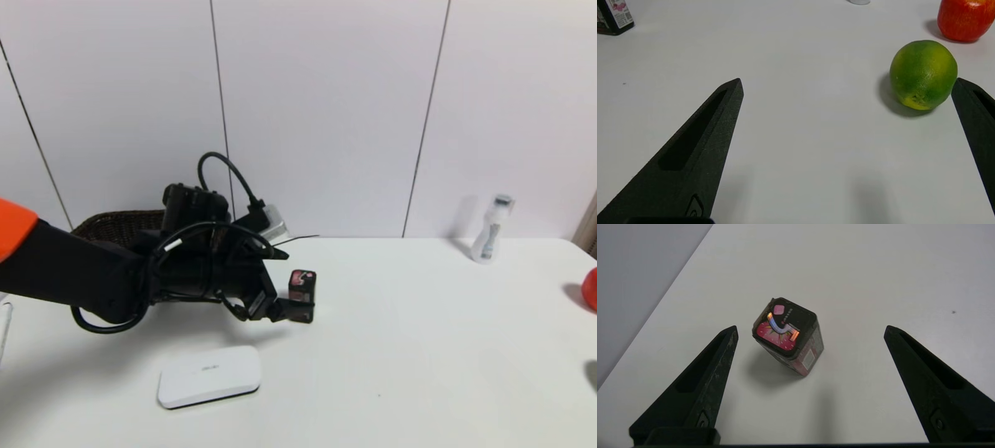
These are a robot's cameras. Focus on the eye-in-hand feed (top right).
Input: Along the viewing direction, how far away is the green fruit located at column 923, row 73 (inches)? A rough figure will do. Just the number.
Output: 10
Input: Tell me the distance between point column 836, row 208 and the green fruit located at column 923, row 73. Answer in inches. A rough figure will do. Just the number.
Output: 6
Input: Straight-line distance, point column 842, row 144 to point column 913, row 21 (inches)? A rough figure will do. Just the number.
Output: 12
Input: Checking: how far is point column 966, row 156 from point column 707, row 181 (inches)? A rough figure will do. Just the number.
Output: 9
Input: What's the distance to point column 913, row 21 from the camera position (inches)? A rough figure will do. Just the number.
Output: 18
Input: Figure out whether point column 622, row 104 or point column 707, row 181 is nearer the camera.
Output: point column 707, row 181
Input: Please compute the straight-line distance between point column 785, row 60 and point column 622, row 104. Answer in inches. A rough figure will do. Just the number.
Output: 8
